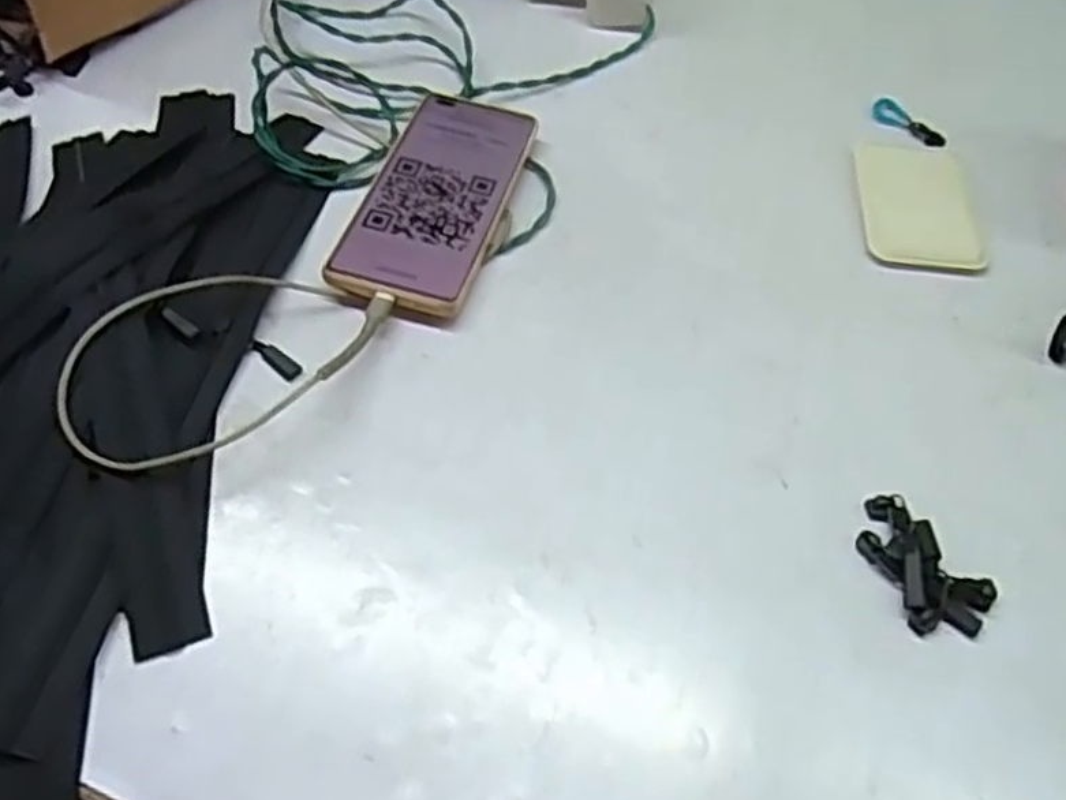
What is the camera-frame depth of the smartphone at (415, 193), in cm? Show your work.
Opposite edges: (489, 105), (397, 306)
Actual size across the view ~ 13.0 cm
Size in pixels = sqrt((489 - 397)**2 + (306 - 105)**2) = 221 px
Focal length ~ 940 px
Distance from the camera = focal length * actual size / size in pixels = 940 * 13.0 / 221 = 55.3 cm
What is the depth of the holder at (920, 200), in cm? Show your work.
Opposite edges: (858, 207), (974, 207)
Actual size across the view ~ 7.1 cm
Size in pixels = 974 - 858 = 116 px
Distance from the camera = focal length * actual size / size in pixels = 940 * 7.1 / 116 = 57.5 cm
